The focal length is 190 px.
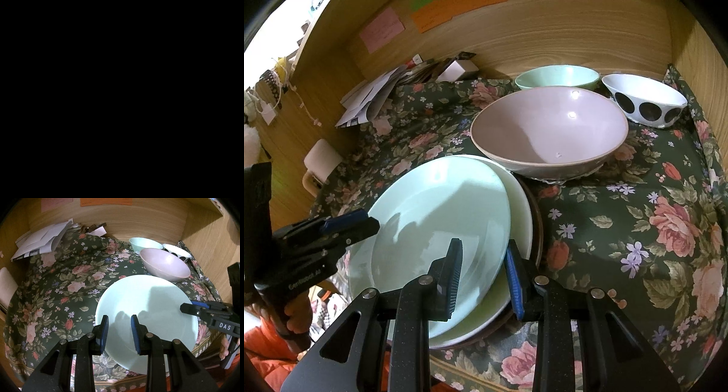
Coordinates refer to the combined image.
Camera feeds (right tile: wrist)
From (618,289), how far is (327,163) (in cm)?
51.7

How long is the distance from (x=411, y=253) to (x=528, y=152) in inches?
6.54

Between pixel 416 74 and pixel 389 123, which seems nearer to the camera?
pixel 416 74

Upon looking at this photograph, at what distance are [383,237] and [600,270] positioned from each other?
215 millimetres

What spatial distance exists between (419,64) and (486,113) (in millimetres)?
264

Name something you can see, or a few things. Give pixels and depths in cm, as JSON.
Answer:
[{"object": "cream plate", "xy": [520, 207], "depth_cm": 13.8}, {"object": "dark plate", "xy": [536, 217], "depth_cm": 13.4}]

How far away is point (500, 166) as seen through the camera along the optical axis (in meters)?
0.167

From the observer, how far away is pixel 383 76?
0.311 meters

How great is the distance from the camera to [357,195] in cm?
31.8

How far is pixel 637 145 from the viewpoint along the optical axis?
16.0 centimetres

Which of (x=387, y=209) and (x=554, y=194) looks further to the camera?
(x=387, y=209)

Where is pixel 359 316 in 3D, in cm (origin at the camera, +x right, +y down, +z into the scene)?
(-5.1, 4.9, 5.4)

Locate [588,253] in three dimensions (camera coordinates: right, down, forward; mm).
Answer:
(79, 40, 119)

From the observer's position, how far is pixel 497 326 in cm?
10.5

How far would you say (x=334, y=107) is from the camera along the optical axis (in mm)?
348

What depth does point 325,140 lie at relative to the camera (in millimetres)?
310

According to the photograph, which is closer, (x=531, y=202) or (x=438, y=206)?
(x=531, y=202)

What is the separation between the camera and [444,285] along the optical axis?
77 millimetres
